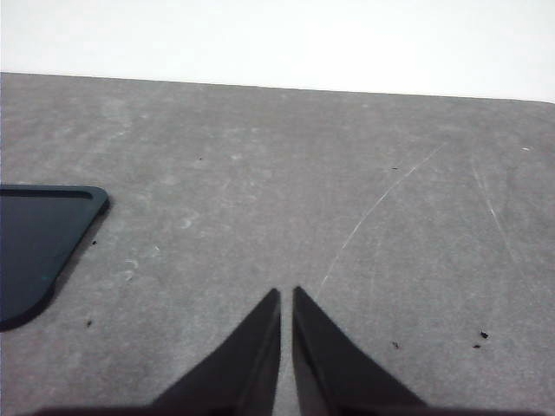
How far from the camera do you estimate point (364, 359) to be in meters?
0.080

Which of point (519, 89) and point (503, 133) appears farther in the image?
point (519, 89)

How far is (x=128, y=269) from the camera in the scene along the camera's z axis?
0.296m

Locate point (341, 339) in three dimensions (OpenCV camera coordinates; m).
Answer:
(0.013, 0.030, 0.089)

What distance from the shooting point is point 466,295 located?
296 mm

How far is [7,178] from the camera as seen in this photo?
0.392 metres

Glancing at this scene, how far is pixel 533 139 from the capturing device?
1.862 ft

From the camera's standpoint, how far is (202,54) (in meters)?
0.671

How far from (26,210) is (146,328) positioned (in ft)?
0.596

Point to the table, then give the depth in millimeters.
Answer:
[287, 173], 439 millimeters

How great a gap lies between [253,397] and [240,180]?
35.2cm

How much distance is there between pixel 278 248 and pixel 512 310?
18.0 centimetres

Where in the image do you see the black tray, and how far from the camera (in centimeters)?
[35, 243], 30.9 centimeters

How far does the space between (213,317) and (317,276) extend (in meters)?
0.086

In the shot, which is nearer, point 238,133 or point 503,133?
point 238,133

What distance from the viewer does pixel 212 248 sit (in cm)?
32.4

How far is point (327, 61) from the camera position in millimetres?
675

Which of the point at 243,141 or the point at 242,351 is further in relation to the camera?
the point at 243,141

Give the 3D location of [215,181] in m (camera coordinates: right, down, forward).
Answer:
(-0.073, -0.027, 0.414)
